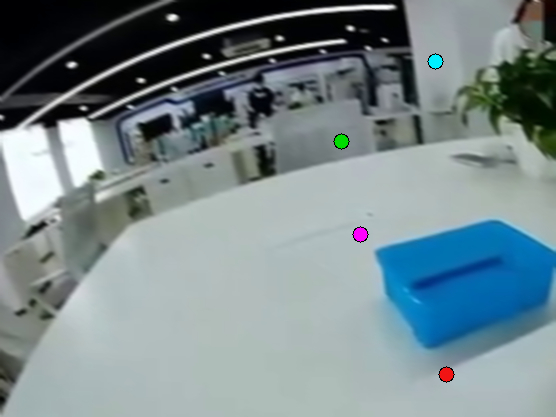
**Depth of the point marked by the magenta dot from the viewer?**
around 53 centimeters

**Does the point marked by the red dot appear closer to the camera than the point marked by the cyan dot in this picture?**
yes

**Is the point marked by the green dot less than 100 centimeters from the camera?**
no

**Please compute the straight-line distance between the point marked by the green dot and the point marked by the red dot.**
around 154 centimeters

